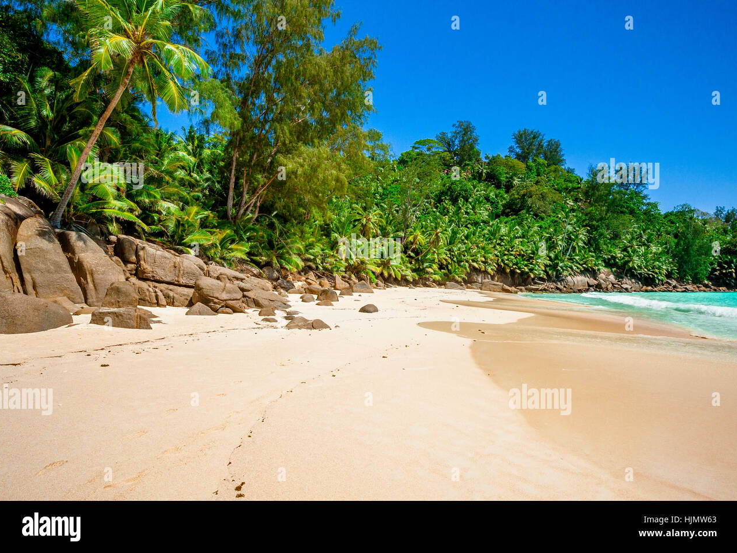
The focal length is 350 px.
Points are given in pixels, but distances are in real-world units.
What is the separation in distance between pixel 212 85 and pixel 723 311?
90.6 feet

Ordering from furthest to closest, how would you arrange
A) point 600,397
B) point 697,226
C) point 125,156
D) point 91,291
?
point 697,226, point 125,156, point 91,291, point 600,397

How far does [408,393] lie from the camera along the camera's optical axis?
4214 mm

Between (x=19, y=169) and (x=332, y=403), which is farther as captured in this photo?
(x=19, y=169)

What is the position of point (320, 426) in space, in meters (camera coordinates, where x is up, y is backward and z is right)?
(-1.39, -3.23, -0.45)

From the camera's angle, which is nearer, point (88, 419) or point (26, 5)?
point (88, 419)

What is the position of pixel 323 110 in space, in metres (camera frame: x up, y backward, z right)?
(9.77, -20.50, -2.66)

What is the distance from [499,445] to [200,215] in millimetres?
16551

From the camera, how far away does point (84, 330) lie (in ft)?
21.6

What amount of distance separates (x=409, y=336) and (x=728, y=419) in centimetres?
523

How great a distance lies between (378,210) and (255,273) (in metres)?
16.3

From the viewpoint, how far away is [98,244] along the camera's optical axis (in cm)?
1192

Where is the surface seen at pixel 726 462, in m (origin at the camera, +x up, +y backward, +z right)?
(-1.48, -2.77, 2.85)

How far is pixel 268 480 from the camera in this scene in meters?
2.38

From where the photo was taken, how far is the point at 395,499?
7.41 feet

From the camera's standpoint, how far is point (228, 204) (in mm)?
19408

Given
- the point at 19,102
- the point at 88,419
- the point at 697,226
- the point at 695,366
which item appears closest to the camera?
the point at 88,419

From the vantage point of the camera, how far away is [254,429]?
3.10m

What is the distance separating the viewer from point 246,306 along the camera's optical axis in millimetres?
11314

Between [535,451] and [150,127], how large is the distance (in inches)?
815

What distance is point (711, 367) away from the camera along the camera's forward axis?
5.84 meters

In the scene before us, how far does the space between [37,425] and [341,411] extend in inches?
104
